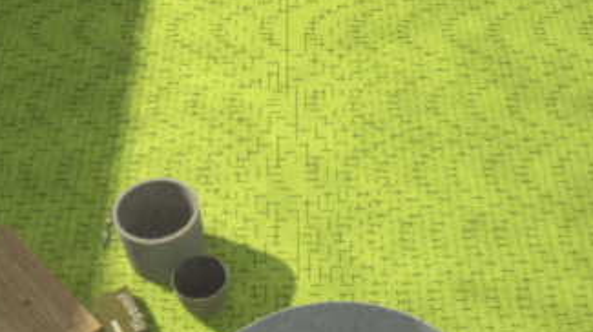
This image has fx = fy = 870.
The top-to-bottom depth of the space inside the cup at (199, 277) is 4.3 centimeters.
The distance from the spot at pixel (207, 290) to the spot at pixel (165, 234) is 9.0 centimeters.
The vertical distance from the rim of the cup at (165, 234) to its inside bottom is 6.8 centimeters.
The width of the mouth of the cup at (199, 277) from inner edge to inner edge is 5.2 centimeters.
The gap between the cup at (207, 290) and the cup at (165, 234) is 1.1 centimeters.
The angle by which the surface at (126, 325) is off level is 1°.
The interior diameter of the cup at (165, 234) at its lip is 7.7 centimeters.
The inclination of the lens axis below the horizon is 47°.
